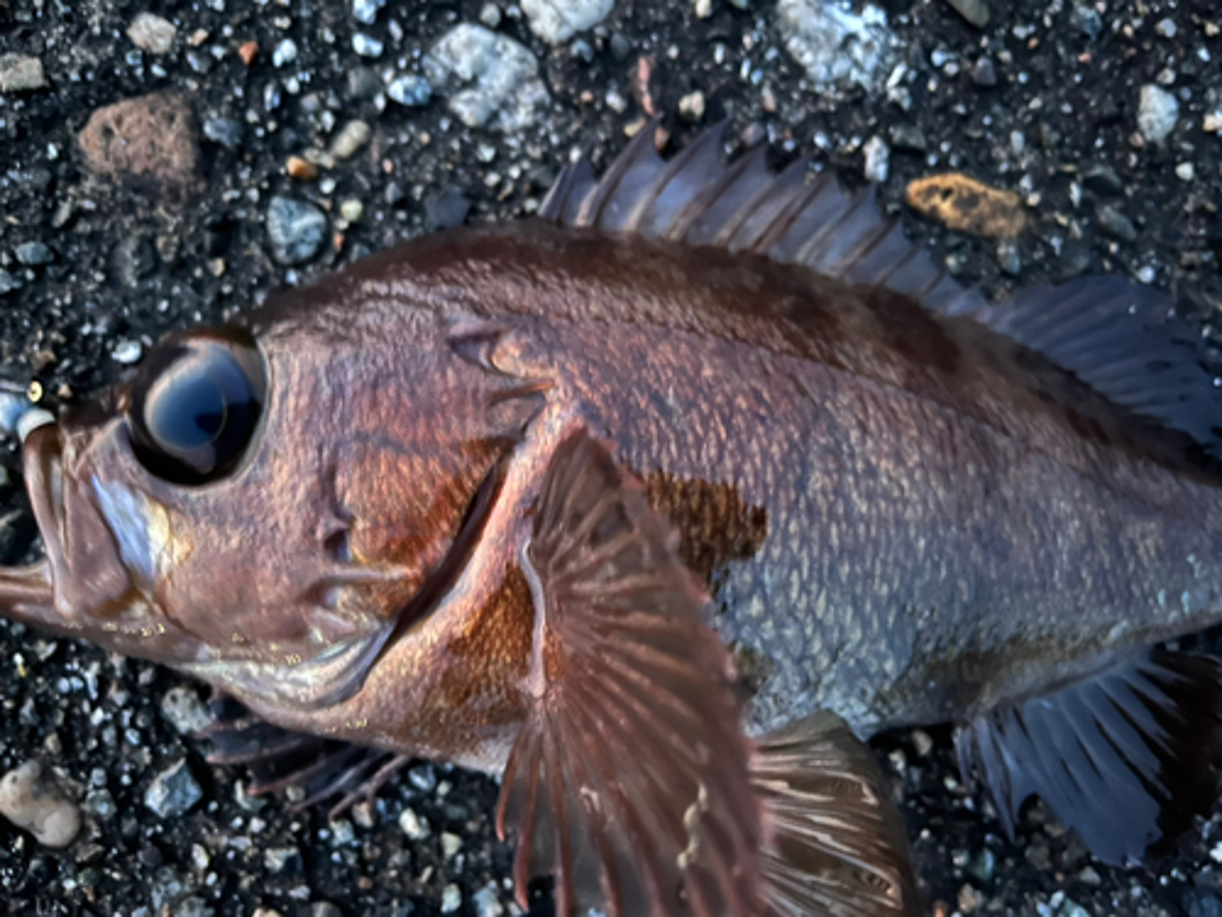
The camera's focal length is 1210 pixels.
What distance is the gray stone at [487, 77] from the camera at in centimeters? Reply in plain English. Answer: The depth is 15.8 cm.
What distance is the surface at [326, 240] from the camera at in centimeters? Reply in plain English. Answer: The depth is 15.4 cm.
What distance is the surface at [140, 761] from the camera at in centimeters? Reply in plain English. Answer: The depth is 15.0 cm.
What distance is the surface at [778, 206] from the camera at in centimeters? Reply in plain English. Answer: The depth is 13.5 cm.
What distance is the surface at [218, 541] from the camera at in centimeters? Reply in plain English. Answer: The depth is 11.5 cm.
